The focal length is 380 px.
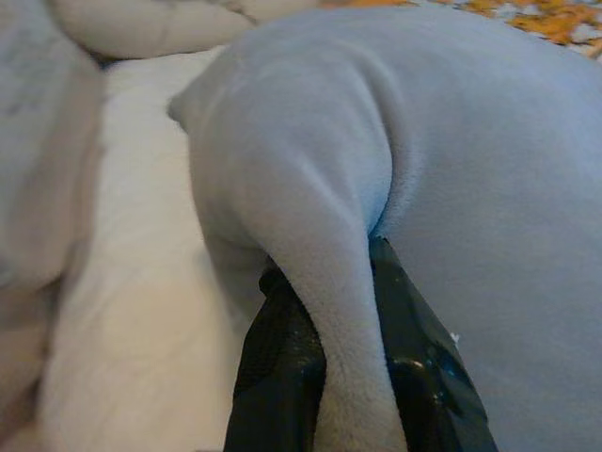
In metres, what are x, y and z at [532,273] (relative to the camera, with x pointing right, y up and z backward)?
(0.058, -0.011, -0.097)

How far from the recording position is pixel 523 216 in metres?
0.102

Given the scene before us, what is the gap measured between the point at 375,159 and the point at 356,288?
0.040 m

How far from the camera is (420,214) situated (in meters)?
0.103

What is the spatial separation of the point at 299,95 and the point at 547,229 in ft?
0.240

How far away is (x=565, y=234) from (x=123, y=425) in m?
0.333

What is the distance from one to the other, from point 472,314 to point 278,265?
0.178 feet

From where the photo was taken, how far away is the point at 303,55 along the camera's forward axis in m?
0.120

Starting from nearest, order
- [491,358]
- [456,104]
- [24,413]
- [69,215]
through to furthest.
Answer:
[491,358], [456,104], [24,413], [69,215]

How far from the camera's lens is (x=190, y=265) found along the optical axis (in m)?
0.431

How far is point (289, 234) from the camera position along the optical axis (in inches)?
2.69

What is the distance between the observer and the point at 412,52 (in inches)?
4.72

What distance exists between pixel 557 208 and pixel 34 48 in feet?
2.824

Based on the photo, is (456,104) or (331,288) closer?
(331,288)

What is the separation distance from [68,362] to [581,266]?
1.321 feet

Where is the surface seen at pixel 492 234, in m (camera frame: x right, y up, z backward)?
(0.050, -0.001, -0.101)

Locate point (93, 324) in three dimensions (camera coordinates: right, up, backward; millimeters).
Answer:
(-208, -94, -381)

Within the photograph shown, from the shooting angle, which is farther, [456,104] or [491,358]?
[456,104]

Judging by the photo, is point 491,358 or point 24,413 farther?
point 24,413

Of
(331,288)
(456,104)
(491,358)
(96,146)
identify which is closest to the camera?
(331,288)

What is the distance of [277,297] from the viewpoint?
67 millimetres

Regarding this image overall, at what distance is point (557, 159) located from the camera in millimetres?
107

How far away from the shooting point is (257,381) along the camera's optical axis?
60 mm
